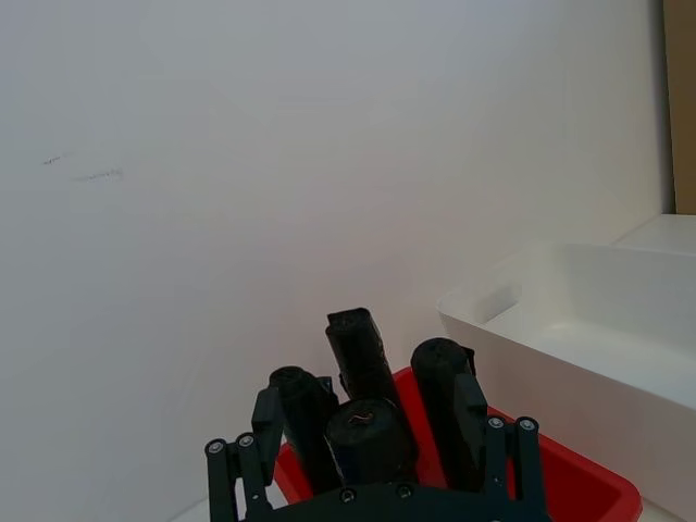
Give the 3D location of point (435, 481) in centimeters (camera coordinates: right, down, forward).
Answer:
(7.9, 20.9, 39.2)

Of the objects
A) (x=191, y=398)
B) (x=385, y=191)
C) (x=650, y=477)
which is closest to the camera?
(x=650, y=477)

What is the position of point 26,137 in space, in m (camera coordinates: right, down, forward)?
(-0.268, -0.097, 0.351)

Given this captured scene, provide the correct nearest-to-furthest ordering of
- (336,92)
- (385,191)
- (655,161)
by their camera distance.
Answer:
(336,92)
(385,191)
(655,161)

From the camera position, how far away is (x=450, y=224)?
22.18 inches

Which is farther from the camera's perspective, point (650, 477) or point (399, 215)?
point (399, 215)

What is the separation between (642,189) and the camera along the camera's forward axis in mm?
750

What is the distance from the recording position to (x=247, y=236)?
0.44 metres

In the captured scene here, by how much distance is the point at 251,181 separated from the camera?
17.32 inches

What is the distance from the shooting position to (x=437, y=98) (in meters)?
0.53

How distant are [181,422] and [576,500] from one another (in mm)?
356

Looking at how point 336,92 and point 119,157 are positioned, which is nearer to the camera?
point 119,157

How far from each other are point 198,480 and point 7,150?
35.7 cm

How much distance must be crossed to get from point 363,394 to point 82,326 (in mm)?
260

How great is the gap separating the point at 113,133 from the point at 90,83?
1.74 inches

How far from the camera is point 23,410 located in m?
0.37

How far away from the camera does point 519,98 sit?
1.931 ft

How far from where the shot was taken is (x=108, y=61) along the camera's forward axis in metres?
0.37

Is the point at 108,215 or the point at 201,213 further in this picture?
the point at 201,213

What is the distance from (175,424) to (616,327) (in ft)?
1.62

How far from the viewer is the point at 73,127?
14.40 inches

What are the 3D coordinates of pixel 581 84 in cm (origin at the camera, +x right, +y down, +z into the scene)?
(34.8, -25.6, 63.9)

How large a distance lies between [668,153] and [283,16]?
2.403 ft
